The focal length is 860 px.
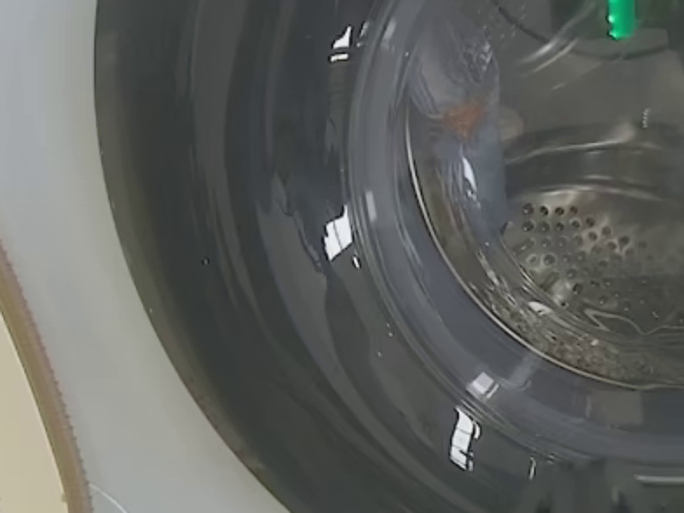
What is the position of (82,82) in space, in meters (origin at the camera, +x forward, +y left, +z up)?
(0.451, 0.116, 0.078)

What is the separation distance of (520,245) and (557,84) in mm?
80

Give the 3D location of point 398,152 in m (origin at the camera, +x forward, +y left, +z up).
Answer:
(0.428, -0.027, 0.049)

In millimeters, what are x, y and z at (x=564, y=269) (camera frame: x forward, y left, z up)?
(410, -106, -7)

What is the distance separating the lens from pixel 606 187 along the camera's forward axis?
1.283 ft

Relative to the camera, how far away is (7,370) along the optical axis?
1.605 ft

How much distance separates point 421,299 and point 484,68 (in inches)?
4.77

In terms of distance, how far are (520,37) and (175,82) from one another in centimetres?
14.8

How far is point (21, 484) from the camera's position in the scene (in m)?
0.493

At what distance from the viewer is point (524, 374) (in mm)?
432

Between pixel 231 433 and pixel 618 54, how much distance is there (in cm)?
25.4

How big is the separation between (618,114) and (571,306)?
0.098 metres

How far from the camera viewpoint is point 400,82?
41.5 centimetres

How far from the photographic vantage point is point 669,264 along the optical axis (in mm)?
387

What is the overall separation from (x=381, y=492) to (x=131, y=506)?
184 mm

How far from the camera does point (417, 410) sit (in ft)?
1.388

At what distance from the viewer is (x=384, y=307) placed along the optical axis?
43.4 centimetres

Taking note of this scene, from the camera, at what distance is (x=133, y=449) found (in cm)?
52.0
